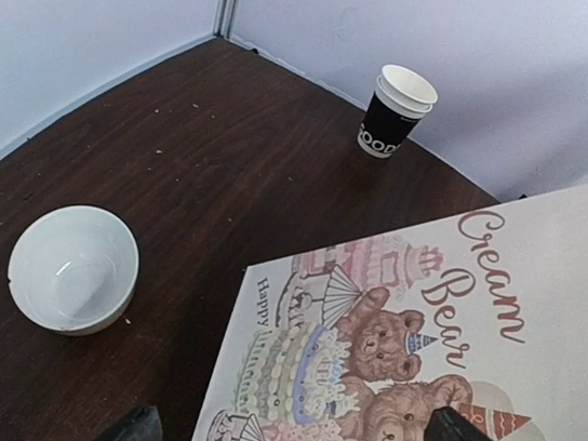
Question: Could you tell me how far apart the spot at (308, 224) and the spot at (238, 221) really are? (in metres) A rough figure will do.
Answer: 0.08 metres

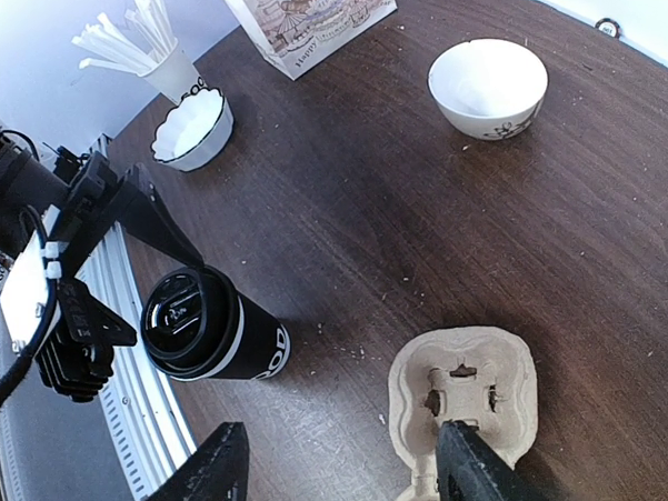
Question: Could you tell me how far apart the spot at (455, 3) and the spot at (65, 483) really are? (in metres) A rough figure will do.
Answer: 0.93 metres

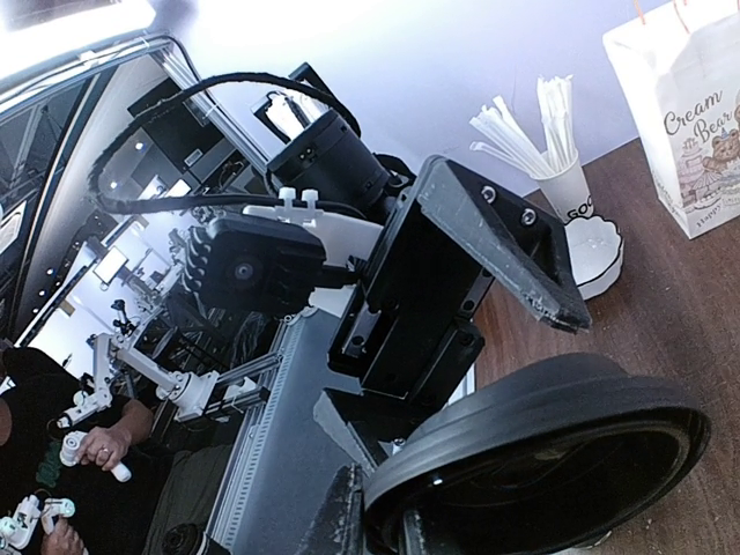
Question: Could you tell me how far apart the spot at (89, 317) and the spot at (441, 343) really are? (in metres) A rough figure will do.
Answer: 3.92 metres

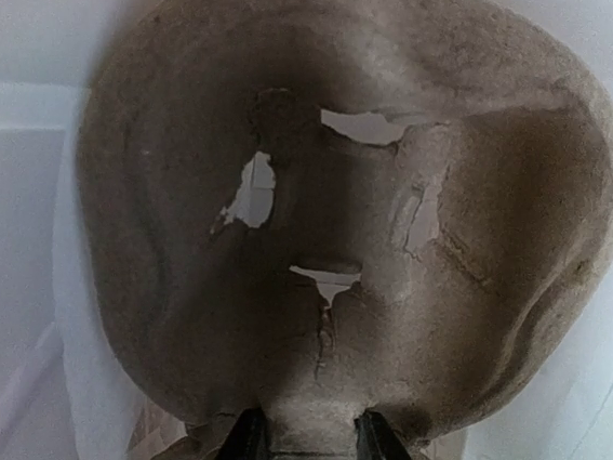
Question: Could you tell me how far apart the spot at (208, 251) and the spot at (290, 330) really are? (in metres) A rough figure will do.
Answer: 0.03 metres

